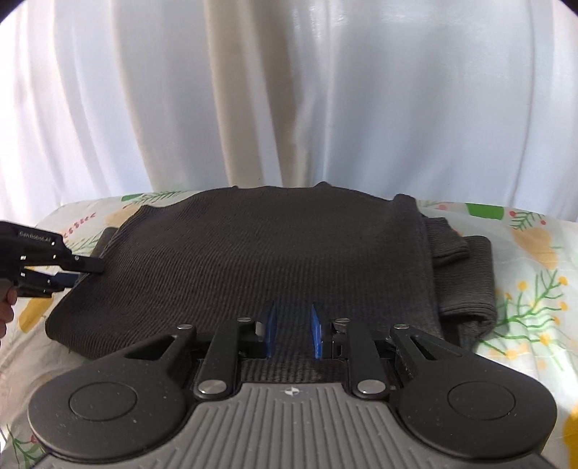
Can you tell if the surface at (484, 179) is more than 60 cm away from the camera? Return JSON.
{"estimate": false}
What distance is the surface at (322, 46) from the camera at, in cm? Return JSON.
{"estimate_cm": 28}
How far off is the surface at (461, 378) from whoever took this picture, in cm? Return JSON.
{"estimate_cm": 5}
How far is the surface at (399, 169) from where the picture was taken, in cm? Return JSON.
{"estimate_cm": 37}
